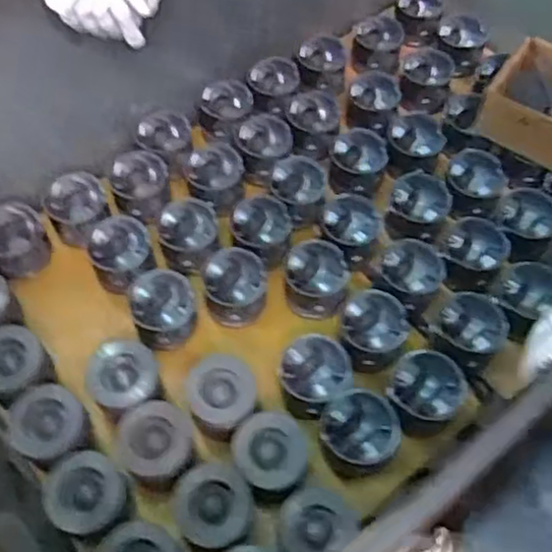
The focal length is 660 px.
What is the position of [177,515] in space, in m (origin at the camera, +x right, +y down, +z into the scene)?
(-0.114, 0.272, 0.788)

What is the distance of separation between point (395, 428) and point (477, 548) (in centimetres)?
21.6

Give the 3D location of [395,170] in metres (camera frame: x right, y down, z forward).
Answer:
(0.196, -0.177, 1.085)

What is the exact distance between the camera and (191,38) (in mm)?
1030

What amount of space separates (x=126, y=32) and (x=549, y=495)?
0.70 m

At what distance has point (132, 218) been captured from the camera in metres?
0.97

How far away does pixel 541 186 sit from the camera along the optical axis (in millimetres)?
1028

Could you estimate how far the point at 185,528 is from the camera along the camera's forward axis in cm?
77.6

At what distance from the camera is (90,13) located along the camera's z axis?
775mm

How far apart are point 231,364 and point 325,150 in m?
0.41

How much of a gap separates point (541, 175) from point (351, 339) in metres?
0.41

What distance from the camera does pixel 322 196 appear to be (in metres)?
1.00

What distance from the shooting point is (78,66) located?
0.92 metres

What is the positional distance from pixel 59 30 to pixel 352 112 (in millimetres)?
467

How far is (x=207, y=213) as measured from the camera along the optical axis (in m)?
0.97

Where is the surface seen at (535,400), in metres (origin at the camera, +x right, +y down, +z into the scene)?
(0.202, 0.095, 0.529)

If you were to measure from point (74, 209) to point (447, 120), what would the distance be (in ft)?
1.99

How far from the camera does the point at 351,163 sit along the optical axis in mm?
1055
